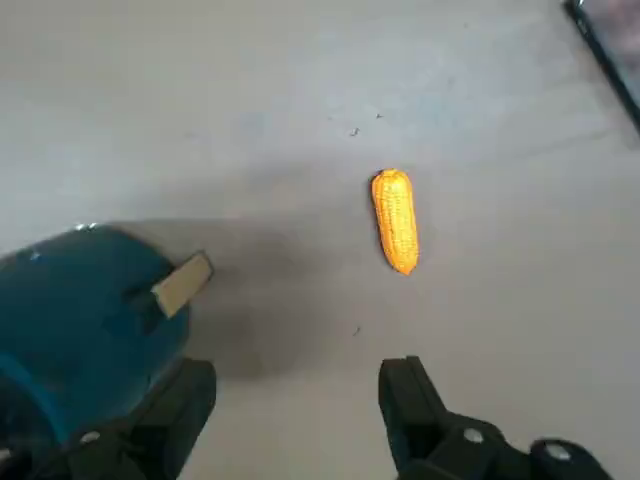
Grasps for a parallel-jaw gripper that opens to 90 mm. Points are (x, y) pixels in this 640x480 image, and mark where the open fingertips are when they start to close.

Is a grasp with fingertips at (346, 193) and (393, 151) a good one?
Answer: No

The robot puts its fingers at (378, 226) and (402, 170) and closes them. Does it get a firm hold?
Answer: No

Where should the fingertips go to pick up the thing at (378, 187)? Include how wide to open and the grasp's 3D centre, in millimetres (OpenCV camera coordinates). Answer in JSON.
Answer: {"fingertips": [[369, 227], [419, 215]], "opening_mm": 64, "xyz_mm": [90, -29, 489]}

